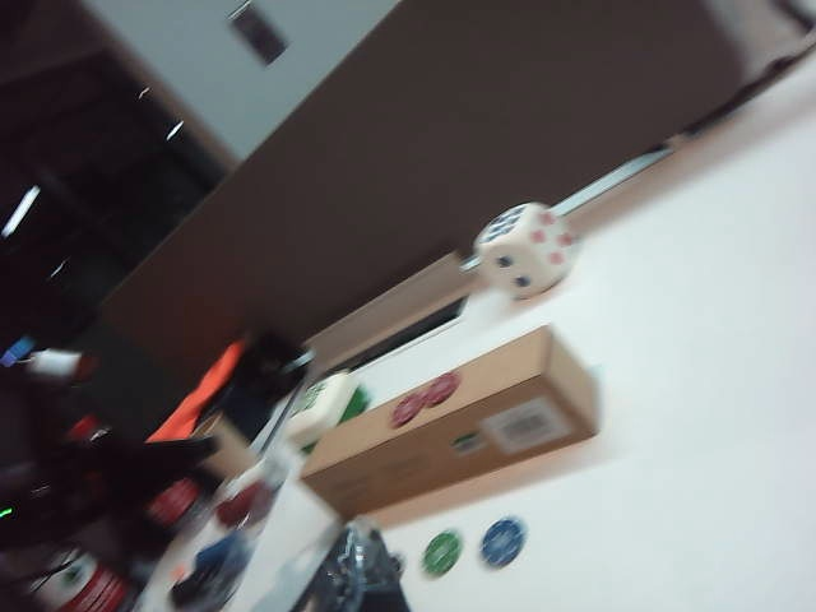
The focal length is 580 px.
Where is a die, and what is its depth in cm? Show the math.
Position in the image: (525, 247)
Opposite edges: (493, 283), (558, 217)
Apparent size = √((558 - 493)² + (283 - 217)²) = 93 px
Physical size ≈ 10.8 cm
Depth = focal length · physical size / apparent size = 580 · 10.8 / 93 = 67.4 cm
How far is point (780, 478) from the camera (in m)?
0.31
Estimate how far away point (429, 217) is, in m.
0.85
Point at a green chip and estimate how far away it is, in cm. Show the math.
Position in the image: (443, 551)
Opposite edges: (425, 570), (459, 536)
Apparent size = √((459 - 425)² + (570 - 536)²) = 48 px
Physical size ≈ 3.6 cm
Depth = focal length · physical size / apparent size = 580 · 3.6 / 48 = 43.5 cm
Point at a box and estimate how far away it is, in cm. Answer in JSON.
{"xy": [523, 402], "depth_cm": 43.1}
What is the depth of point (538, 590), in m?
0.36
